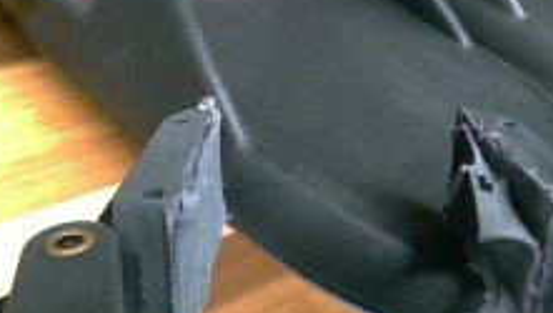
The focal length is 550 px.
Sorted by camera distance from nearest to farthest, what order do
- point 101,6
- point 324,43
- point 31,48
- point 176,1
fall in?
point 176,1
point 101,6
point 324,43
point 31,48

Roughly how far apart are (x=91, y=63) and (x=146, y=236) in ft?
0.29

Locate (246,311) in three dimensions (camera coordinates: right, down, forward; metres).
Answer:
(-0.017, 0.091, 0.325)

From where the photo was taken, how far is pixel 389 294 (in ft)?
0.30

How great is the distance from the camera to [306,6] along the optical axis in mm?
173

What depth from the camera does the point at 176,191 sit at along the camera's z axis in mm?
70

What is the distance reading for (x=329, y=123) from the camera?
0.12 m

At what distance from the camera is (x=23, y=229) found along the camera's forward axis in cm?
12.9

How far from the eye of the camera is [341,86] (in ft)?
0.46

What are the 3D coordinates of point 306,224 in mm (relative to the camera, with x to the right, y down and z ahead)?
(5, 12, 98)

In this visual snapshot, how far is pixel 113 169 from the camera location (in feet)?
0.48

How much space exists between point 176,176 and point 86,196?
0.246 ft

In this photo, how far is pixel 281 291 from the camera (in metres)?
0.34

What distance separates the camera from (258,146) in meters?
0.10

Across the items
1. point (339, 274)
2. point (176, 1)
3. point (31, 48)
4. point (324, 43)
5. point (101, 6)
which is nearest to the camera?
point (339, 274)

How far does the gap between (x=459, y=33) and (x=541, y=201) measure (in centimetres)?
11.1

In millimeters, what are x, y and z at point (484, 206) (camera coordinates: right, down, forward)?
(31, 7, 80)

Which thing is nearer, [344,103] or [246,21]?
[344,103]

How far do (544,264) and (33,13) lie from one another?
0.16 m

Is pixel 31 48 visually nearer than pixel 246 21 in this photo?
No

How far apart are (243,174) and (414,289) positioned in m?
0.04

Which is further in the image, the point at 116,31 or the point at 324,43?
the point at 324,43

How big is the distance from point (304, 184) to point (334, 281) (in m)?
0.02
